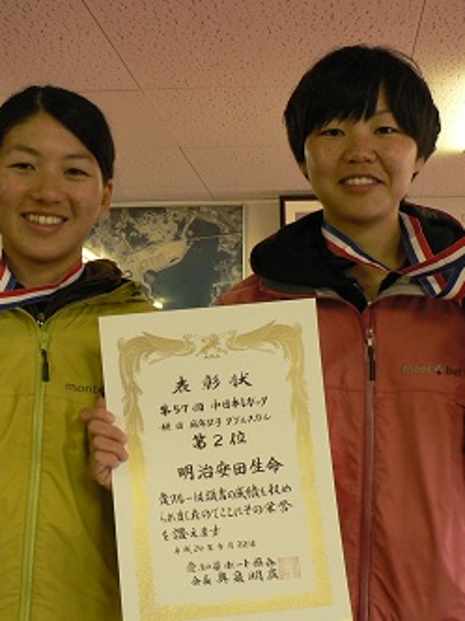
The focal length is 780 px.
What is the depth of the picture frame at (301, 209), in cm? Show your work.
Opposite edges: (279, 207), (321, 207)
Actual size ≈ 25.5 cm
Size in pixels = 321 - 279 = 42 px
Depth = focal length × actual size / size in pixels = 780 × 25.5 / 42 = 473.6 cm
